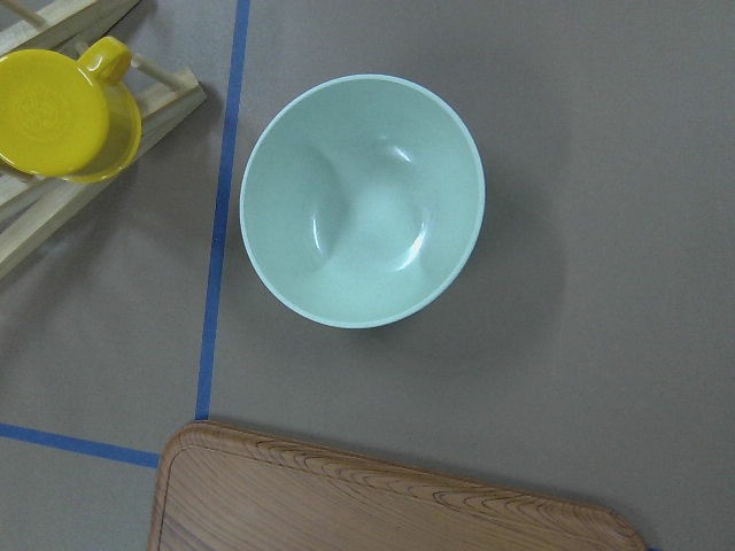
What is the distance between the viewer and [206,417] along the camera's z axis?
361 millimetres

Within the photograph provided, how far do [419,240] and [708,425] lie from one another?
7.23 inches

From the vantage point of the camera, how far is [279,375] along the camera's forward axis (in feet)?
1.142

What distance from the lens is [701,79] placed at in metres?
0.292

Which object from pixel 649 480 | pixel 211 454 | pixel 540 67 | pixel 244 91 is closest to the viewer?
pixel 649 480

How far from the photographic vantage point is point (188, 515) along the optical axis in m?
0.345

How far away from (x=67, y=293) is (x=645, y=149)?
40.1cm

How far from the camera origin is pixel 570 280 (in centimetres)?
30.3

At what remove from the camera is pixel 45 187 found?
360 mm

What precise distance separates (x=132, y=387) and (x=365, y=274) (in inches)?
7.46

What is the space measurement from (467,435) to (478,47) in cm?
23.4

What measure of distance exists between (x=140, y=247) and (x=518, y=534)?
0.308 metres

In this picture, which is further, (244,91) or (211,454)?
(244,91)

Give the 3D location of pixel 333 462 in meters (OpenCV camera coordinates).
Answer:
(-0.021, 0.111, 0.323)

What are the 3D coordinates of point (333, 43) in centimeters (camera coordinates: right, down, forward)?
(-2.3, -15.6, 35.4)

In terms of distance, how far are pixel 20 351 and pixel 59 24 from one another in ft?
0.800

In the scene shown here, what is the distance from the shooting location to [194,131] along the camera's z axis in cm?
37.8

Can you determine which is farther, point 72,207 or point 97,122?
point 72,207

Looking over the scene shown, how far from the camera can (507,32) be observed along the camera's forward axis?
323 millimetres

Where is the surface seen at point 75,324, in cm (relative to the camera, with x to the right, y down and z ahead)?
(-21.7, 3.4, 39.5)

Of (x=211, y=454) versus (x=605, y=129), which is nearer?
(x=605, y=129)

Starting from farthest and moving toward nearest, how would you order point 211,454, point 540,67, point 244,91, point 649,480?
point 244,91, point 211,454, point 540,67, point 649,480

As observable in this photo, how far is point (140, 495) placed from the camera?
0.370 m
